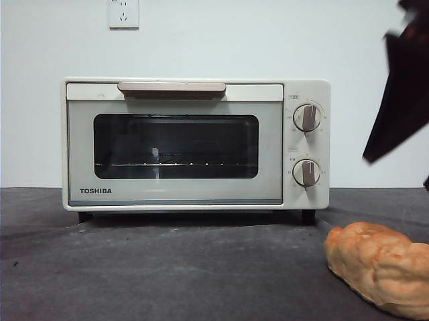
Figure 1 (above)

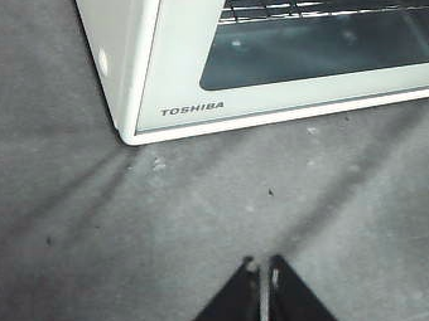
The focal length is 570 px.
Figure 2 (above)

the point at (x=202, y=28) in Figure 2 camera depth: 286 millimeters
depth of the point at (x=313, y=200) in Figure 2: 400 millimeters
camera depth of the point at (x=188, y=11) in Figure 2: 272 millimeters
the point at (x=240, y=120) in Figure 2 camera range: 380 millimeters
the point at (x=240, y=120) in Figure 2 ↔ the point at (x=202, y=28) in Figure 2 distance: 105 millimeters
